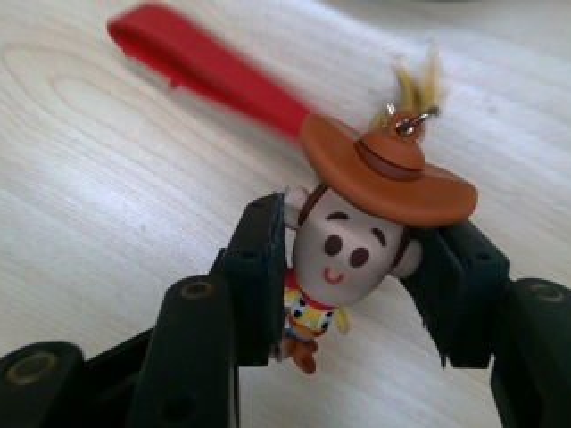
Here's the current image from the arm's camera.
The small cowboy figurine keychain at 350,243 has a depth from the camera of 8.6 cm.
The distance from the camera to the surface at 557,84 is 14.3 cm.
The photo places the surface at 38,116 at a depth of 15.8 cm.
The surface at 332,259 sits 8.8 cm from the camera.
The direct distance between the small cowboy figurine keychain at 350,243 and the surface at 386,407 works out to 10.4 cm.
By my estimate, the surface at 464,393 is 15.3 cm from the camera.
